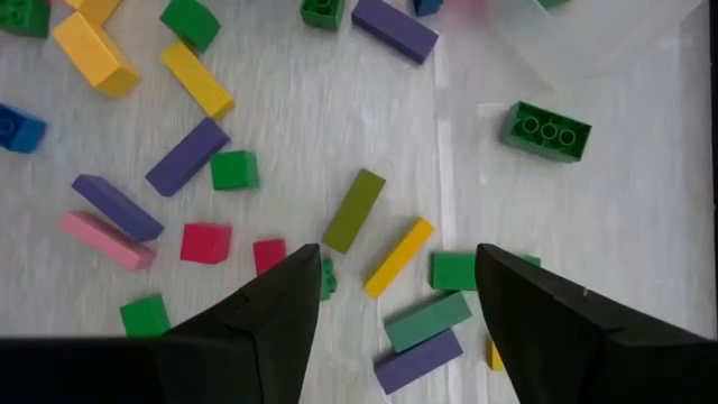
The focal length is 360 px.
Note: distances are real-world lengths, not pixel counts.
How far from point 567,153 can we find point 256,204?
274 millimetres

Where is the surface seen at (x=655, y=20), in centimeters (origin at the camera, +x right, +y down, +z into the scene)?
(26.9, -16.4, 32.7)

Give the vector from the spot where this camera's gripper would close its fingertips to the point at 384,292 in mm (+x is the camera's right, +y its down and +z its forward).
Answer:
(12, 63, 217)

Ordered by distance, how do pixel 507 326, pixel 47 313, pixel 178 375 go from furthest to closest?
pixel 47 313, pixel 507 326, pixel 178 375

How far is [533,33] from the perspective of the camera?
29.4 centimetres

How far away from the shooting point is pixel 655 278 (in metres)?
0.322

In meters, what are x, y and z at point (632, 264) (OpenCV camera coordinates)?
(0.244, 0.056, 0.323)

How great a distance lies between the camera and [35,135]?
0.324 meters

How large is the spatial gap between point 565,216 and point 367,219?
17.8cm

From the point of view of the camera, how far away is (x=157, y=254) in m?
0.329

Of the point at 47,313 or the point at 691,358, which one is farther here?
the point at 47,313

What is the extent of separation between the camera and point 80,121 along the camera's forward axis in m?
0.333

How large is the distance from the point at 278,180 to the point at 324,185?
0.042 metres

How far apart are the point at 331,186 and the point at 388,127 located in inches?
2.93

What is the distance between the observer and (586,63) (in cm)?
30.2

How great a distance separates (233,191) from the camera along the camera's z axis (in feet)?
1.081

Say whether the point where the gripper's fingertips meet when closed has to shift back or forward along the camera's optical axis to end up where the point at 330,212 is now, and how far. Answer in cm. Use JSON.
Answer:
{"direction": "forward", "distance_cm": 21.9}

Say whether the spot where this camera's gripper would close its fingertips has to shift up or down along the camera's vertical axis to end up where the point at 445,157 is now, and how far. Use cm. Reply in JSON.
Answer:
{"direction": "up", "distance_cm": 5.8}

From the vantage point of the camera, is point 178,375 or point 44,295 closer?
point 178,375

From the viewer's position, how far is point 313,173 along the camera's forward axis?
0.329 m

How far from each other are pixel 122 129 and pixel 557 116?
0.384 metres

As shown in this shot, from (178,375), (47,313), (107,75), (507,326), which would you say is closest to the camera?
(178,375)

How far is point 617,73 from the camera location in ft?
1.072

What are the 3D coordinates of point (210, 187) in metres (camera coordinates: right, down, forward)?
(-0.135, -0.012, 0.330)

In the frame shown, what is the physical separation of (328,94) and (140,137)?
0.176 m

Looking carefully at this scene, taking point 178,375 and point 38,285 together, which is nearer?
point 178,375

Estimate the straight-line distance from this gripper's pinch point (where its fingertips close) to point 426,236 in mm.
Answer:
200
